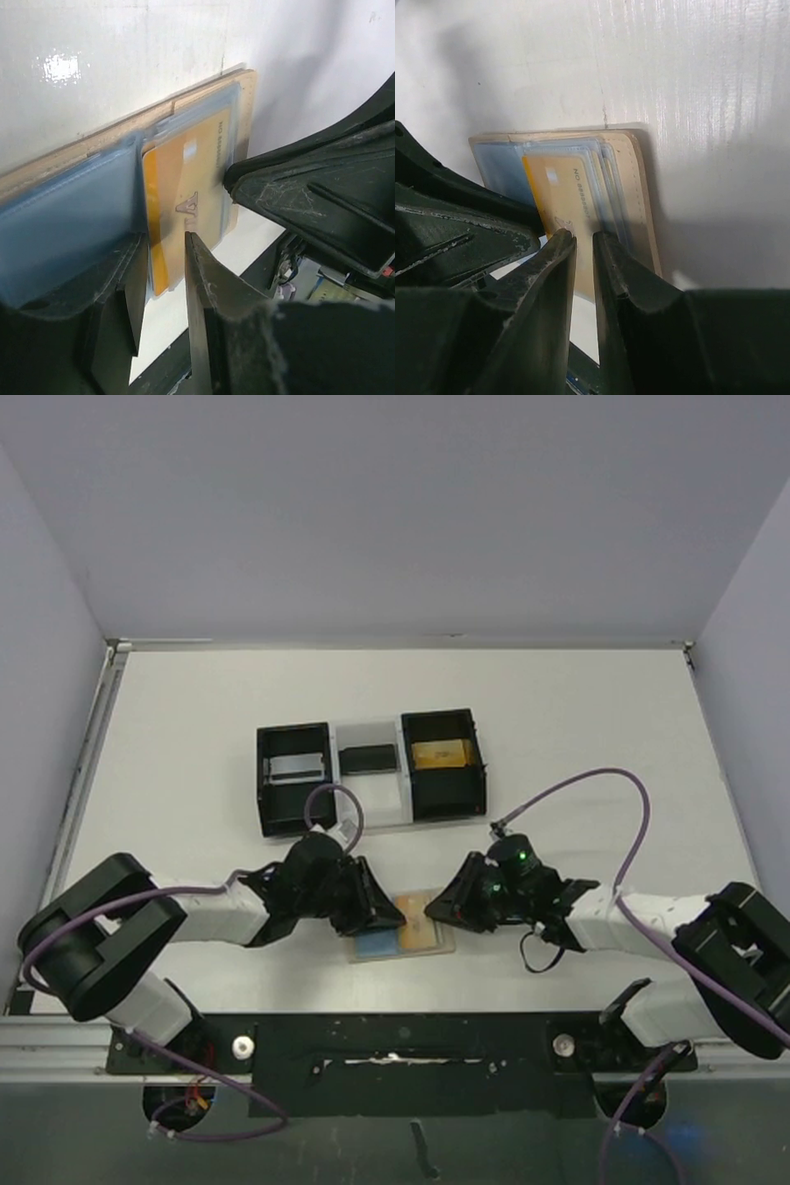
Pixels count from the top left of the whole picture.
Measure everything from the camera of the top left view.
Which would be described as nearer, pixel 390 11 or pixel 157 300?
pixel 157 300

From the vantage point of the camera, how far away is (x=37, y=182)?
0.10 metres

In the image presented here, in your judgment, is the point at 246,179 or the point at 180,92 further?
the point at 246,179

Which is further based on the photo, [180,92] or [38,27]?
[180,92]

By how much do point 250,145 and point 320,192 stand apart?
0.06m

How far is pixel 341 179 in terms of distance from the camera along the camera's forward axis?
166 millimetres

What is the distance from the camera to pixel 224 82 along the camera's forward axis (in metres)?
0.16

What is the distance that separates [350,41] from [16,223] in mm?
292

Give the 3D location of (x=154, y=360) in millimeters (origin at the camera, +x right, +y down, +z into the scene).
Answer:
(-30, 113, 236)

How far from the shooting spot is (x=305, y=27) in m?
0.21

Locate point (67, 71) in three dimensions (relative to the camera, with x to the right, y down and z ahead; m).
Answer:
(-0.037, -0.036, 0.094)

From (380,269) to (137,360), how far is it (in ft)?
0.49

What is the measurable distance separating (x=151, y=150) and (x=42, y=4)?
60 millimetres

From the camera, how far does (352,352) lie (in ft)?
0.10

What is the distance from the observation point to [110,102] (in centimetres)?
11.1

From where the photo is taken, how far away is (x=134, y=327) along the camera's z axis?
0.356 ft

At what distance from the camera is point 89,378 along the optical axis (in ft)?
0.21
